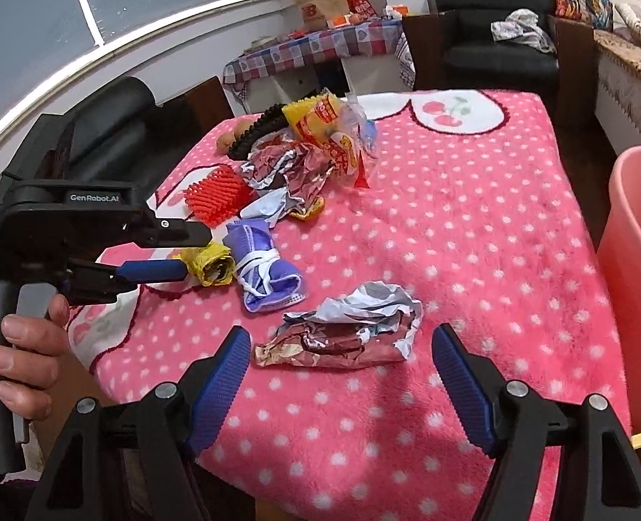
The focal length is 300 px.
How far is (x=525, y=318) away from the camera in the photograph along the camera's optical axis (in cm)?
12.8

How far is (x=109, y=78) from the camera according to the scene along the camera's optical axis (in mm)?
1124

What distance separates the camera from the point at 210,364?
90mm

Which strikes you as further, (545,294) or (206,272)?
(206,272)

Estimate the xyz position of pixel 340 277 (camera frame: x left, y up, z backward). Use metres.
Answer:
(-0.013, -0.011, -0.197)

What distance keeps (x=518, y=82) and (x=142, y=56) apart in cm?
196.4

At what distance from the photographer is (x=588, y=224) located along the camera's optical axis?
67.3 centimetres

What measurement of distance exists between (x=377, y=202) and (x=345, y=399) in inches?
5.97

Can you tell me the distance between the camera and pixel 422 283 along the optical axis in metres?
0.164

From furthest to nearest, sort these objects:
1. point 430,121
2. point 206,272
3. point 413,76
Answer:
point 413,76, point 430,121, point 206,272

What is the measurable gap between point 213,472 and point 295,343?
8.3 centimetres

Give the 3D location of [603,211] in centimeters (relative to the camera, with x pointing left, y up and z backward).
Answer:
(-93.8, 15.7, -67.3)

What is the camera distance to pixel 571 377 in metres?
0.095

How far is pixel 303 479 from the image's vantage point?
106 millimetres

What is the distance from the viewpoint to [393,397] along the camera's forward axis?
0.130 meters

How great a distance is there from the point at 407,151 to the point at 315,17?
184.6cm

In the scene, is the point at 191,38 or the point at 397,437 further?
the point at 191,38
